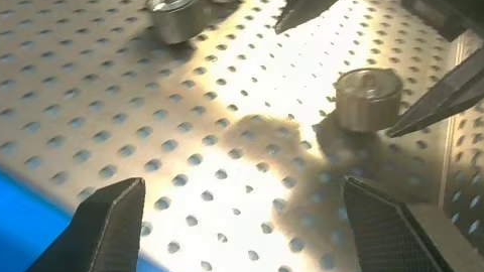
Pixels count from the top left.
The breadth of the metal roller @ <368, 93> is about 3.3 centimetres.
